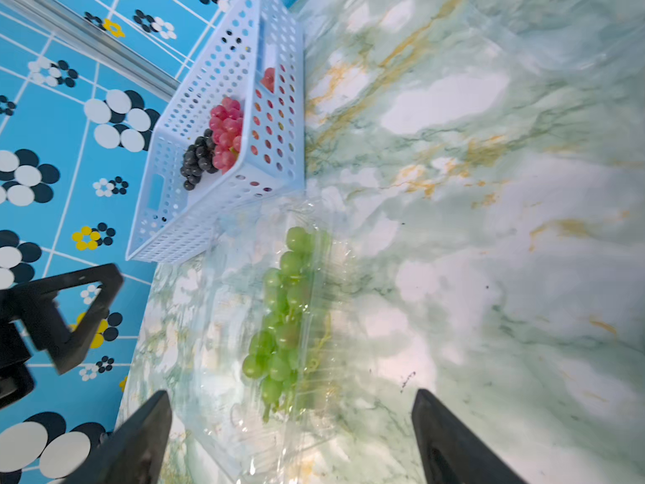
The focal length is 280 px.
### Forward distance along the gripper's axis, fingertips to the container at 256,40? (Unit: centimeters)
25.1

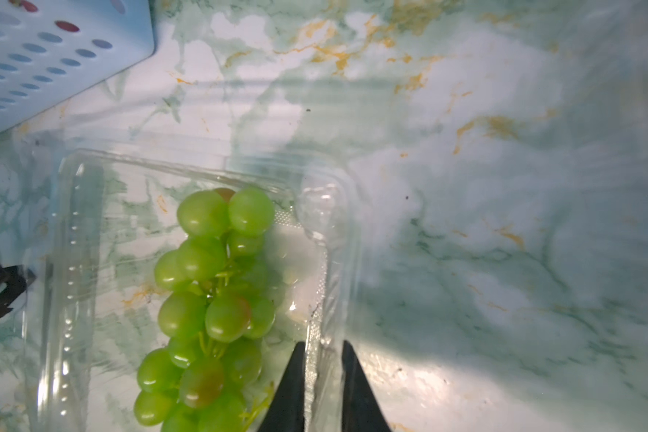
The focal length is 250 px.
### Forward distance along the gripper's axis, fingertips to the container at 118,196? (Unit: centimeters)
9.4

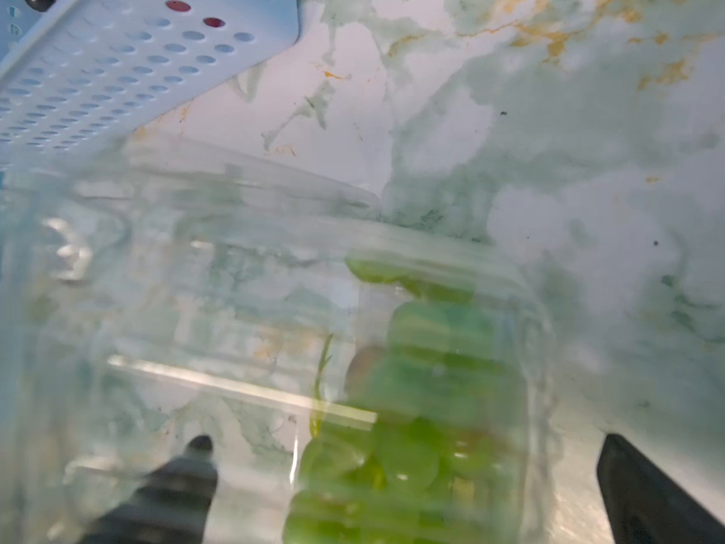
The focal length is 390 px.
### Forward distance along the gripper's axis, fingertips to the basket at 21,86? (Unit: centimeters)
14.5

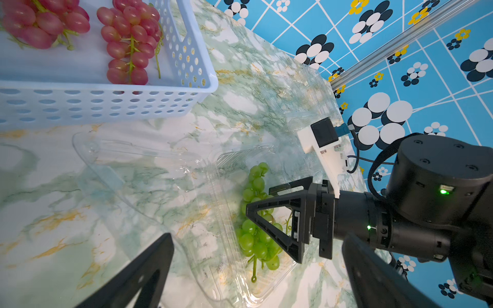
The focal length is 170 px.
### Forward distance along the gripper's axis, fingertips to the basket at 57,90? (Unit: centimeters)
7.0

